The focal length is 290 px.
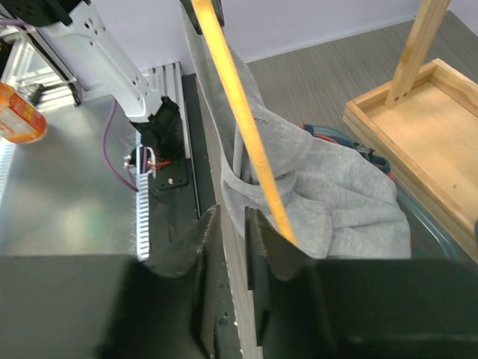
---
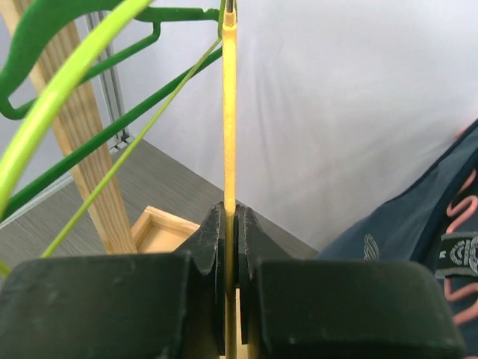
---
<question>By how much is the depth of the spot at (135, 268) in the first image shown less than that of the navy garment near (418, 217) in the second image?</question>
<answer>27.8 centimetres</answer>
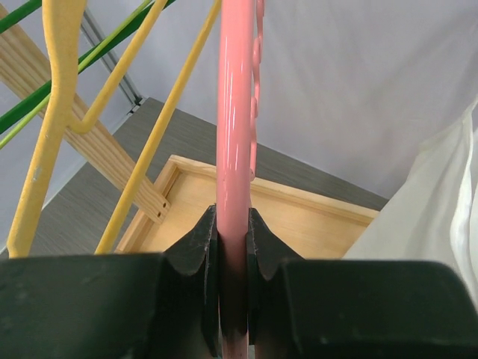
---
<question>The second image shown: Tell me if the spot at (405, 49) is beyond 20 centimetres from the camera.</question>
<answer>yes</answer>
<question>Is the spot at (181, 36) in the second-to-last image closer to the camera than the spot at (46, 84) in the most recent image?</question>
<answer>no</answer>
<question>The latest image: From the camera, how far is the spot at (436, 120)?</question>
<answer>36.8 centimetres</answer>
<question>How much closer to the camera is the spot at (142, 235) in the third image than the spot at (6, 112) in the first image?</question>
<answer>9.4 centimetres</answer>
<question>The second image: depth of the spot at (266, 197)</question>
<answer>64.1 centimetres</answer>
